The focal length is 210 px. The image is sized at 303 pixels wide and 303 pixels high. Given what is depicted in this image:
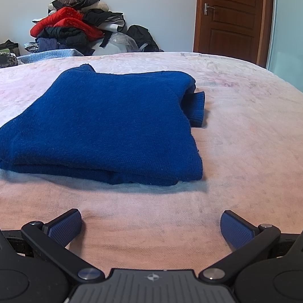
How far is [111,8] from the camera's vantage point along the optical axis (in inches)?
79.86

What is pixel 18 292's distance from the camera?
40mm

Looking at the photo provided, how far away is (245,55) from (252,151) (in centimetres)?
257.0

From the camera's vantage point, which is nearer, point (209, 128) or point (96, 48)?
point (209, 128)

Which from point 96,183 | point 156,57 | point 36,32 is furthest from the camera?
point 36,32

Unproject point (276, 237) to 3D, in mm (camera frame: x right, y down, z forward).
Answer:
(52, 35, 72)

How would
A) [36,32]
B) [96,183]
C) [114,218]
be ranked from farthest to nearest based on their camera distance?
[36,32] → [96,183] → [114,218]

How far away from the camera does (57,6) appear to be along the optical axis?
63.19 inches

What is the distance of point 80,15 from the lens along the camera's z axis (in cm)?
160.5

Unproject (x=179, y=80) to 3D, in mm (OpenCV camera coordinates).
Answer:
(37, -95, 271)

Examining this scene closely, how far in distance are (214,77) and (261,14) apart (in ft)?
7.817

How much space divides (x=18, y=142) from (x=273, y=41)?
4.974 ft

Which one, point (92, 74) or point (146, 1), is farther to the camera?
point (146, 1)

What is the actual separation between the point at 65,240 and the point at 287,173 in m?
0.206

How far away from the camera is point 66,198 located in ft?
0.519

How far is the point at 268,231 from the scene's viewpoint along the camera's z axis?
0.077 metres

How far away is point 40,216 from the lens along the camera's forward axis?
0.461ft

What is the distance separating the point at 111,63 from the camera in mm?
608

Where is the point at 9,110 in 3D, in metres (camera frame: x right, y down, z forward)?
(-0.257, -0.078, 0.320)

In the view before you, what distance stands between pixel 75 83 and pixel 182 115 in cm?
15.5

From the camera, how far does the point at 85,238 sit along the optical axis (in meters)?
0.129

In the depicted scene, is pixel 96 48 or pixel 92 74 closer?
pixel 92 74

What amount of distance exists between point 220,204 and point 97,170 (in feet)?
0.333
